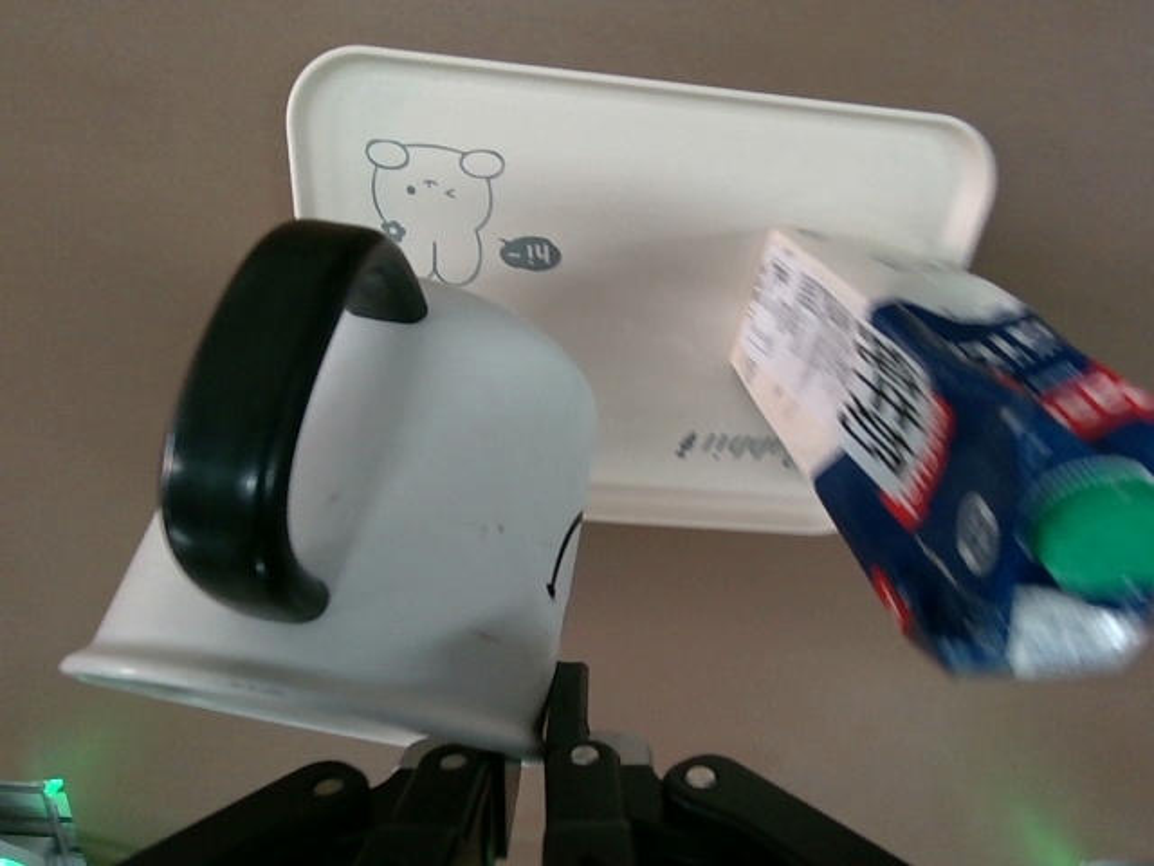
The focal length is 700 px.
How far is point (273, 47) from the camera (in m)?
0.290
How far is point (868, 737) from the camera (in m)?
0.514
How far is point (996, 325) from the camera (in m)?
0.232
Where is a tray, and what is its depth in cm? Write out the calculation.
Pixel: (606, 206)
Endpoints: (597, 518), (648, 82)
Span in the image = √((648 − 597)² + (518 − 82)²) = 439 px
Physical span ≈ 22.4 cm
Distance from the camera = focal length × physical span ÷ span in the image = 700 × 22.4 ÷ 439 = 35.7 cm
